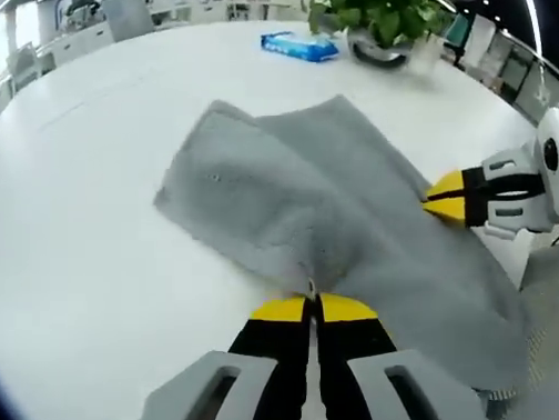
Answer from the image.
the spot at pixel x=175, y=99 distance from lens: 285 mm
camera depth of the spot at pixel x=357, y=285: 130 mm
true distance the spot at pixel x=455, y=311 to the grey terry towel at x=310, y=206: 129 mm
the grey terry towel at x=310, y=206 depth (from camera): 152 mm
sensor-to-potted plant at x=382, y=10 distance: 340 mm
